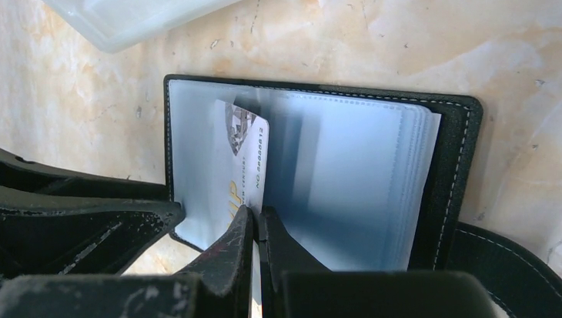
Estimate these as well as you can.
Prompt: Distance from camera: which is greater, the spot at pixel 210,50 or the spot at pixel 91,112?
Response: spot at pixel 91,112

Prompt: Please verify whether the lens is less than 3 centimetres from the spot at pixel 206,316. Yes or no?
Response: No.

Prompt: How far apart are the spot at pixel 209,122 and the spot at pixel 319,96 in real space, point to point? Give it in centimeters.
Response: 6.9

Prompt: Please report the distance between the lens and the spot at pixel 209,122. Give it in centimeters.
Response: 17.8

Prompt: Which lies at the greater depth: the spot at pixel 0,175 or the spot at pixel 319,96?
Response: spot at pixel 0,175

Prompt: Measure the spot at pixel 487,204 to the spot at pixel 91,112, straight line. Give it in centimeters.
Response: 28.1

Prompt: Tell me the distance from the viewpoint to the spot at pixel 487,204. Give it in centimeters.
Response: 11.0

